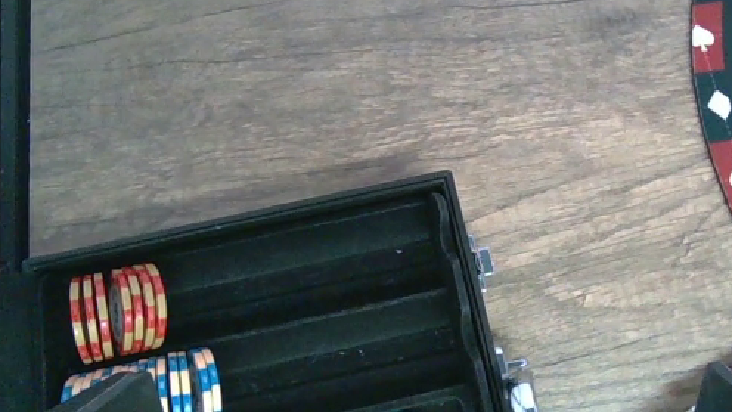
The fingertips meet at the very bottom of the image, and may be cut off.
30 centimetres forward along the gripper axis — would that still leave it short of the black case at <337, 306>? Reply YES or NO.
NO
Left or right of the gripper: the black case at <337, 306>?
left
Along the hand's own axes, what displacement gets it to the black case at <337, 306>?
4.4 centimetres to the left; 9.8 centimetres down; 16.1 centimetres forward
